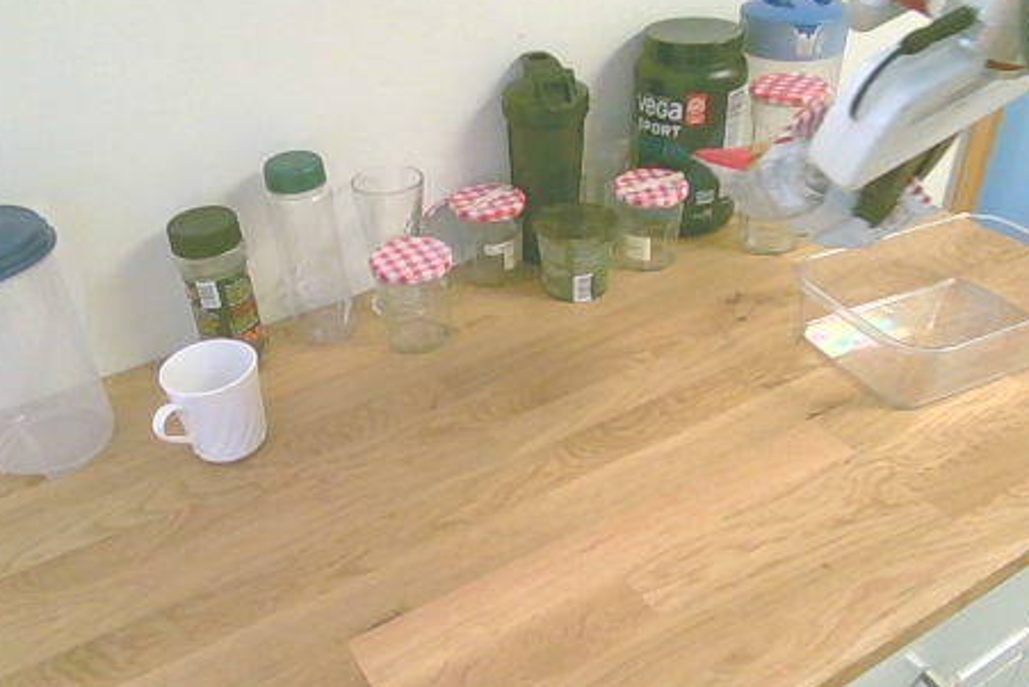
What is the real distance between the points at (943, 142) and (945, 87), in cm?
10.4
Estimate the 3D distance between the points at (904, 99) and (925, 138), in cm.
6.2
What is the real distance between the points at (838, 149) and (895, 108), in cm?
4.4
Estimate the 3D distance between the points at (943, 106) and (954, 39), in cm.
4.1
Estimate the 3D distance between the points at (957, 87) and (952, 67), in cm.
2.3
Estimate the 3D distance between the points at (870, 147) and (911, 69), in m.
0.044
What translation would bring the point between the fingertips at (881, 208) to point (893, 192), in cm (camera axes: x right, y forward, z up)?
-0.7, -3.3, 0.4
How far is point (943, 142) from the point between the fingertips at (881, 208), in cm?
7.9
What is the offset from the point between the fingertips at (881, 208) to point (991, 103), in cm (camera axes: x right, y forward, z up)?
2.0, -10.3, 4.3
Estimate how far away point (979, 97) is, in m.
0.519
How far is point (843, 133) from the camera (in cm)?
50.5
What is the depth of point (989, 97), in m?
0.528
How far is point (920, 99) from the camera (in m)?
0.469
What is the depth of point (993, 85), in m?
0.517
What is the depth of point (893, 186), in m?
0.604
